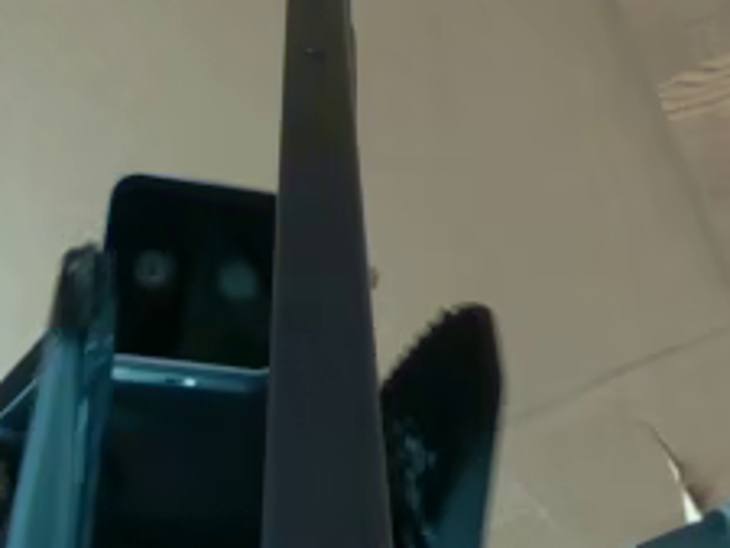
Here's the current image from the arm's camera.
- farther from camera (pixel (x=30, y=59) vs pixel (x=251, y=384)): pixel (x=30, y=59)
- pixel (x=699, y=241) camera depth: 90cm
- pixel (x=180, y=286) range from camera: 23cm
- measured depth of pixel (x=69, y=183): 91cm
